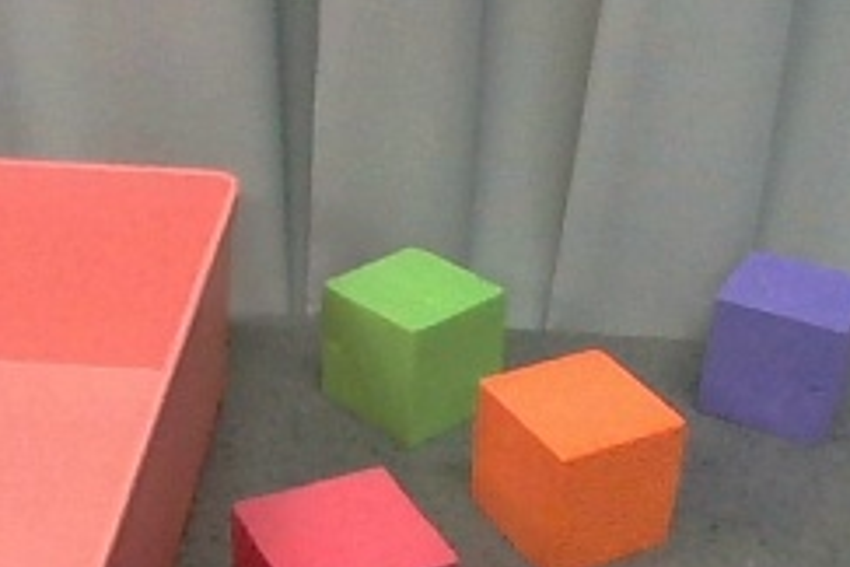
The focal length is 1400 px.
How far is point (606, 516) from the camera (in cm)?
55.8
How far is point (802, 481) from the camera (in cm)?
63.4
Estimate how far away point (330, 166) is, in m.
0.69
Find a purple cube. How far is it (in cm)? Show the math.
Location: (785, 316)
Opposite edges: (759, 430), (804, 264)
Apparent size = sqrt((804 - 759)**2 + (430 - 264)**2) = 172 px
True size ~ 8.1 cm
Distance = focal length * true size / apparent size = 1400 * 8.1 / 172 = 65.9 cm
